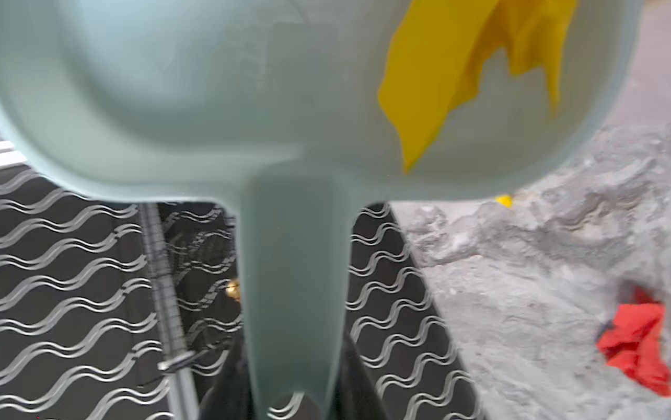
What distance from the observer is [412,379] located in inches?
24.13

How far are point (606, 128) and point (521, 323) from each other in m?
0.24

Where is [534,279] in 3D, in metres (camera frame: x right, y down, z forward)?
(0.220, 0.068, 0.438)

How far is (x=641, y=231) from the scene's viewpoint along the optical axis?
0.34 meters

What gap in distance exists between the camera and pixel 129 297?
494 millimetres

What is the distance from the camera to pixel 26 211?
48.1 cm

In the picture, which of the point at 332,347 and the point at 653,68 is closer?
the point at 332,347

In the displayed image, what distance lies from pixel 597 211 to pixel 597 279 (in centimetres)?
6.4

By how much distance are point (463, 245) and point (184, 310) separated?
406 millimetres

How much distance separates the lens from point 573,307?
41.1 cm

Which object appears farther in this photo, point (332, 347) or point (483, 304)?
point (483, 304)

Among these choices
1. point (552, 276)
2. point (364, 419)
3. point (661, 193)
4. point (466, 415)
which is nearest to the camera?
point (364, 419)

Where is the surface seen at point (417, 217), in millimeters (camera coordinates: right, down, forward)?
(126, 5, 581)

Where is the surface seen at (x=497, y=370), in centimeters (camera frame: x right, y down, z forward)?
(20.9, 19.1, 53.0)

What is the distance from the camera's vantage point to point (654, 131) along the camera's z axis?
0.30m

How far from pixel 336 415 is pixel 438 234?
0.50 m

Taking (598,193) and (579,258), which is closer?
(598,193)

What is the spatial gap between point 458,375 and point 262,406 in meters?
0.64

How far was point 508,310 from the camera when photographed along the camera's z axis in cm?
48.2

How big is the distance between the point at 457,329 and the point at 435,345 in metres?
0.09

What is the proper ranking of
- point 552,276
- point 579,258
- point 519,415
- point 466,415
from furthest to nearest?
point 466,415 > point 519,415 > point 552,276 > point 579,258

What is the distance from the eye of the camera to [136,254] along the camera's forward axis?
51.7 cm

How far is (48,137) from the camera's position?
5.7 centimetres
